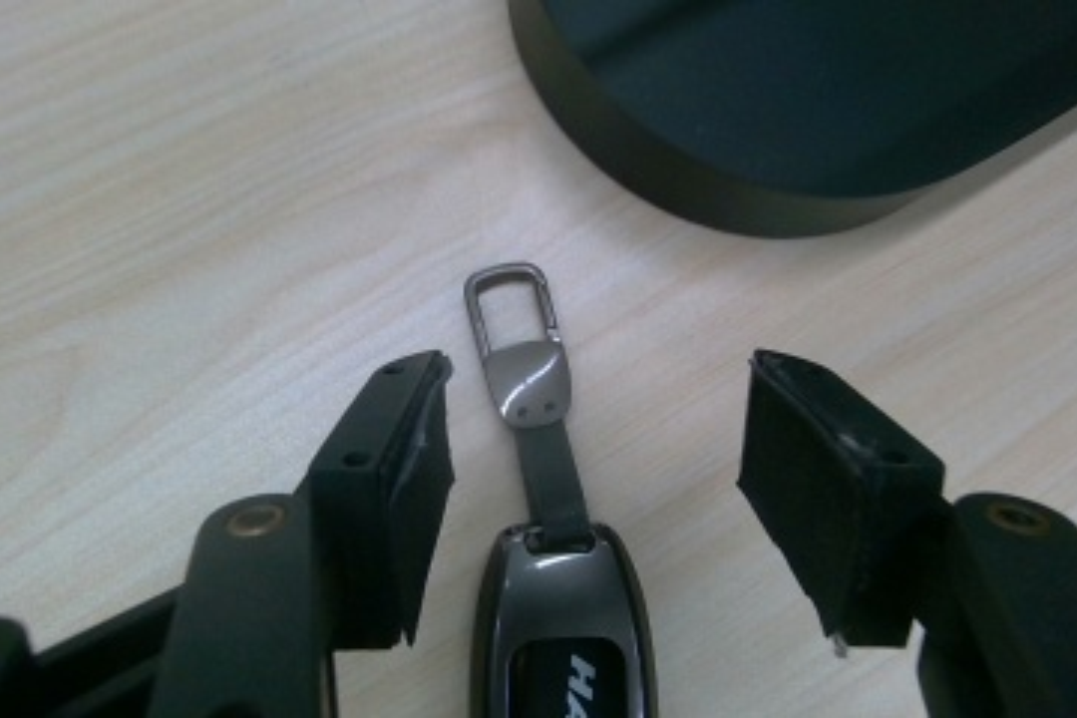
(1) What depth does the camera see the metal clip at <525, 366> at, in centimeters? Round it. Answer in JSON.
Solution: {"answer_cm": 16}
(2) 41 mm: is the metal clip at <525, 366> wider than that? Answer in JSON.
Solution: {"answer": false}
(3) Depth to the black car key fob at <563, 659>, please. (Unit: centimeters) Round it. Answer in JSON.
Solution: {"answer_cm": 14}
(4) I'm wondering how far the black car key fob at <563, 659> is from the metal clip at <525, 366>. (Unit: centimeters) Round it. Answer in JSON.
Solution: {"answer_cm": 7}
